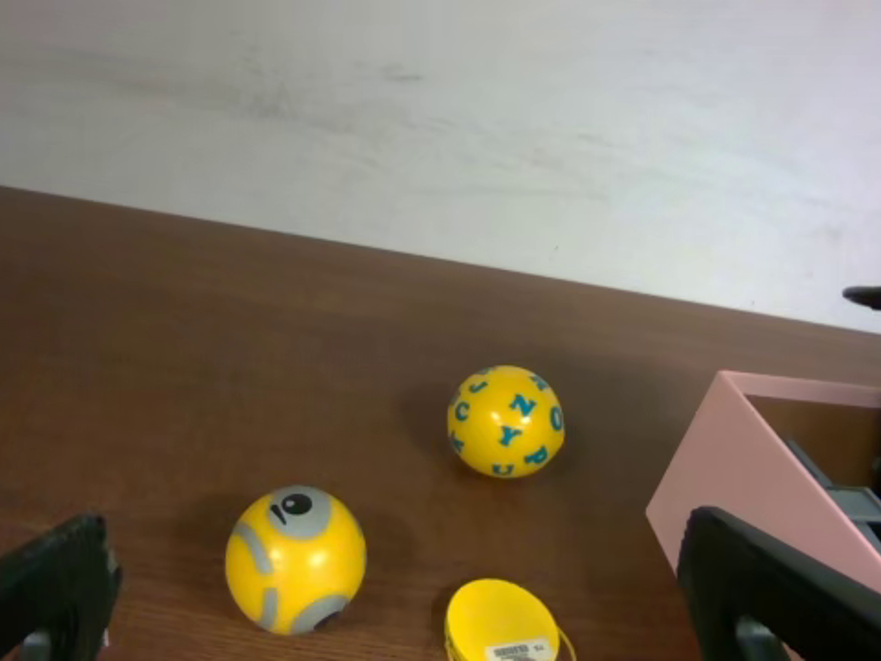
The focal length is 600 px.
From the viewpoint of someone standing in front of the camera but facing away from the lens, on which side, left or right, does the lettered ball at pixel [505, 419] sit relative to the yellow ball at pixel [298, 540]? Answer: right
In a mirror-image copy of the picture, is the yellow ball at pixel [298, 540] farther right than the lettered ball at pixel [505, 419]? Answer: yes
